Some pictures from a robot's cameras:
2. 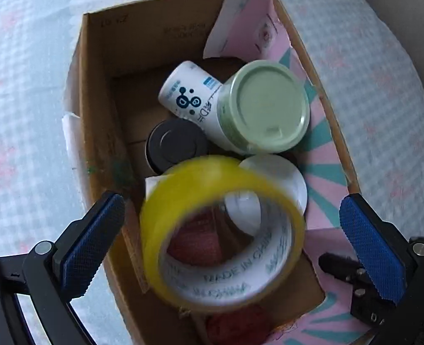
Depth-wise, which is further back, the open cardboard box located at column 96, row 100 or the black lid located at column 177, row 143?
the black lid
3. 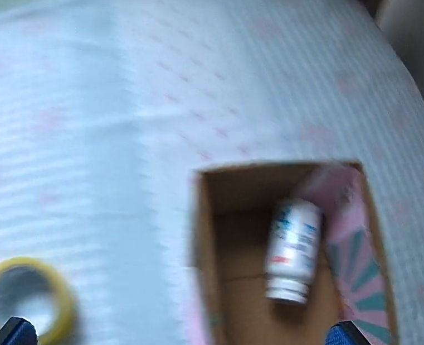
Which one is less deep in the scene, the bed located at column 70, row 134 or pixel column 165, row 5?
the bed located at column 70, row 134
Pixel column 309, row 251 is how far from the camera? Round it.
13 inches
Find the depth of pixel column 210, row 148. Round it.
17 inches
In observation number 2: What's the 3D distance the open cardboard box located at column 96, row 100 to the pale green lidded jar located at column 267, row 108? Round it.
5 inches
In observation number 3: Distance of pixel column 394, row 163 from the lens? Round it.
18 inches
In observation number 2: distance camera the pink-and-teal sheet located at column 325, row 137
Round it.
7 inches
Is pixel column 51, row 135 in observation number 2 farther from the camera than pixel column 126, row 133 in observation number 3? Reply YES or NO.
NO
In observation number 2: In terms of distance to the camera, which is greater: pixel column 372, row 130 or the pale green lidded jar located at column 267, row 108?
pixel column 372, row 130
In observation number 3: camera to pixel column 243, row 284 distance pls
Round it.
14 inches
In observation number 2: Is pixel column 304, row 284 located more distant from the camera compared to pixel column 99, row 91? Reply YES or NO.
YES
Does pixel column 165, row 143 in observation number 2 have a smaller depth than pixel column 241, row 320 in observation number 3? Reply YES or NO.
YES
